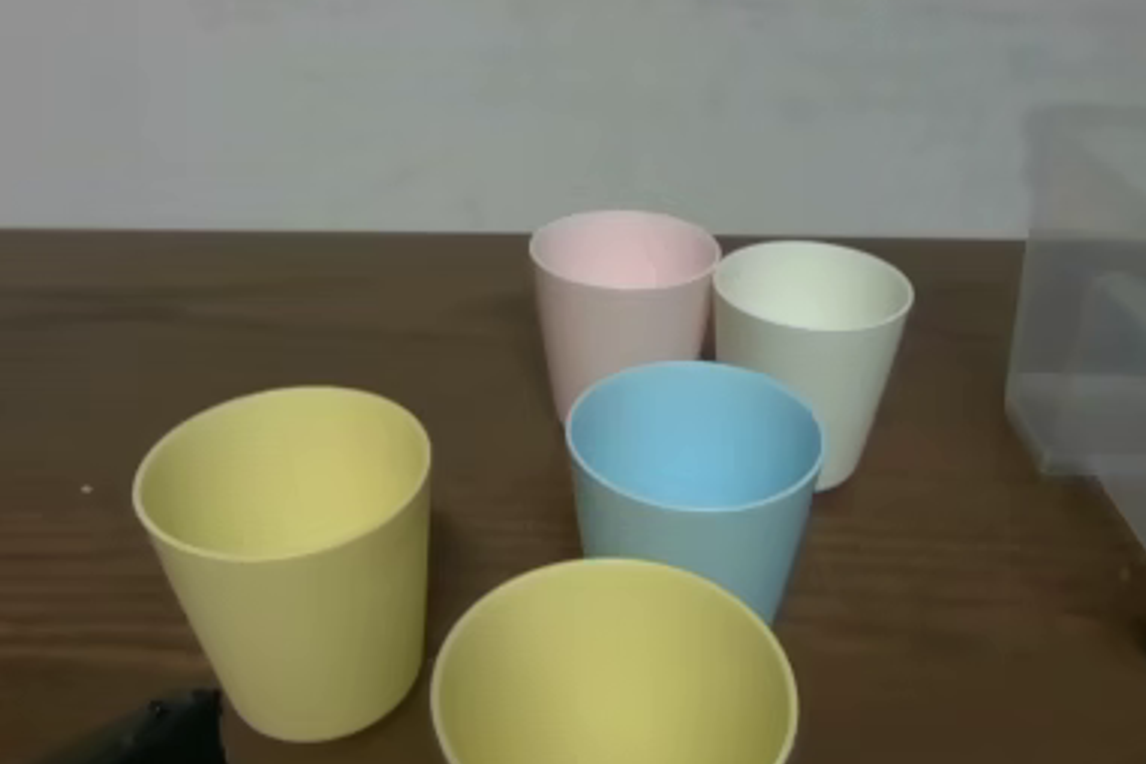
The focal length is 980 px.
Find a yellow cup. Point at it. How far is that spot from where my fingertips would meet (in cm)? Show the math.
Where the fingertips would meet: at (666, 733), depth ≈ 9.5 cm
Yellow cup: at (284, 479), depth ≈ 29.3 cm
Ahead = object depth − fingertip depth = 29.3 − 9.5 = 19.8 cm
Right of the fingertips ≈ -11.7 cm
Down from the fingertips ≈ -0.6 cm
Straight-line distance = √(ahead² + right² + down²) = √(19.8² + (-11.7)² + (-0.6)²) = 23.0 cm
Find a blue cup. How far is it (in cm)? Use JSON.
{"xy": [699, 443], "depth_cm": 32.2}
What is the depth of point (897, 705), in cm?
31.1
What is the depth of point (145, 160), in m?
0.56
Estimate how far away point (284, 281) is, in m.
0.54
